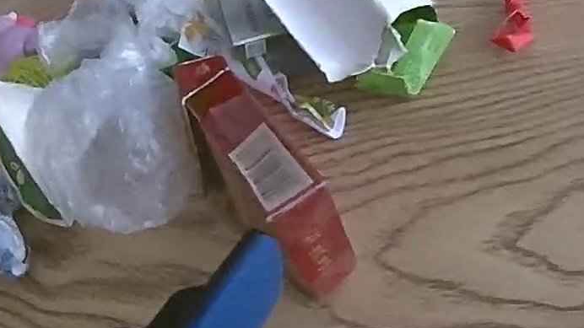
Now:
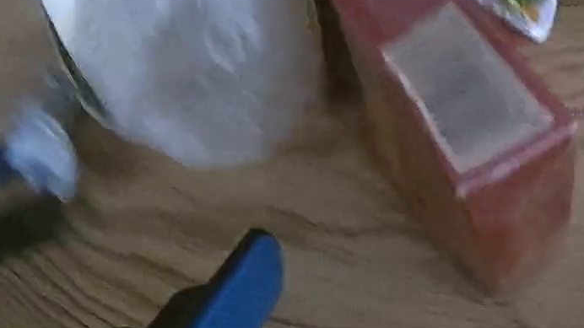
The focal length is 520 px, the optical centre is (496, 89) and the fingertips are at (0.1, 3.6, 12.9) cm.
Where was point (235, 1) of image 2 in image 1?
[141, 126]
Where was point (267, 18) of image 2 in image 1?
[161, 136]
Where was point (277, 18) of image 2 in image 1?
[167, 135]
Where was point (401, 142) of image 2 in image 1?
[247, 210]
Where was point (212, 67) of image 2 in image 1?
[134, 171]
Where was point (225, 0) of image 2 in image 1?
[135, 125]
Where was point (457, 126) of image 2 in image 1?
[268, 191]
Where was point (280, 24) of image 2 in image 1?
[170, 139]
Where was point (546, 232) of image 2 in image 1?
[333, 256]
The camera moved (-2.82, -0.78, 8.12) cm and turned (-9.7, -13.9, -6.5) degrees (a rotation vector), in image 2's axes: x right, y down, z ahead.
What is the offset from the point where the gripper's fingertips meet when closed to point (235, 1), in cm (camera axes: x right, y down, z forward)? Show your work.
Match in image 1: (141, 126)
Lens distortion: too large to triangulate
Depth by eye ≈ 12.6 cm
Right of the camera ≈ -7.0 cm
Down from the camera ≈ -2.4 cm
From the fingertips = (right, down, depth) - fingertips = (-7.0, -2.4, 12.6) - (0.1, 3.6, 12.9) = (-7.1, -6.0, -0.3) cm
Would closing now pinch that exact spot? no
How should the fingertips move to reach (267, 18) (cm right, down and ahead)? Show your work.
Match in image 1: (161, 136)
Lens distortion: too large to triangulate
Depth by eye ≈ 13.0 cm
Right of the camera ≈ -6.2 cm
Down from the camera ≈ -1.9 cm
From the fingertips = (right, down, depth) - fingertips = (-6.2, -1.9, 13.0) - (0.1, 3.6, 12.9) = (-6.3, -5.5, 0.1) cm
Would closing now pinch that exact spot? no
